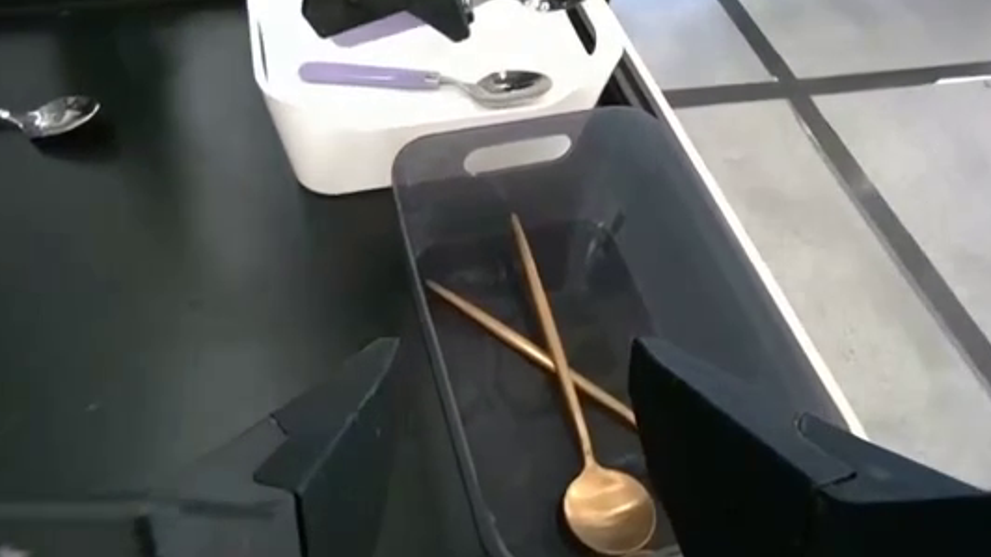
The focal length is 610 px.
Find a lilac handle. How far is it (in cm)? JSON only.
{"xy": [317, 73], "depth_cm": 40.5}
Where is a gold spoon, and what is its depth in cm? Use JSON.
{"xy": [608, 496], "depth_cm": 26.7}
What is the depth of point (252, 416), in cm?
29.0
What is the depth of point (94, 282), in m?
0.321
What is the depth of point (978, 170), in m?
1.603
